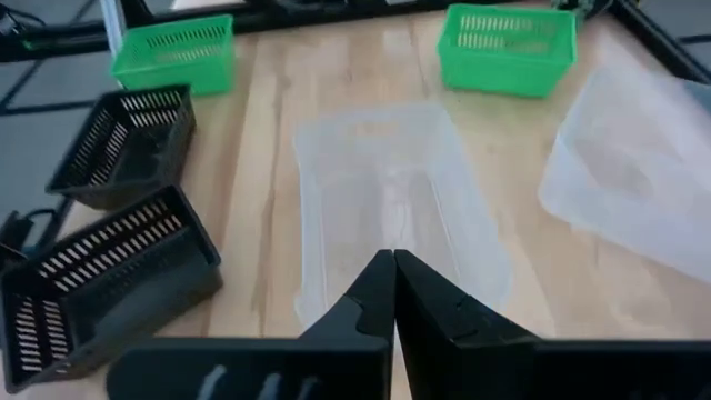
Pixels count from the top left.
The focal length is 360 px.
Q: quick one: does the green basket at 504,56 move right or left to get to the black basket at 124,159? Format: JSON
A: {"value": "left"}
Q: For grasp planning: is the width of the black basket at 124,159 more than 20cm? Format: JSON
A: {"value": false}
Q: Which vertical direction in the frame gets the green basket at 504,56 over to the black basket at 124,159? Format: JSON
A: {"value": "down"}
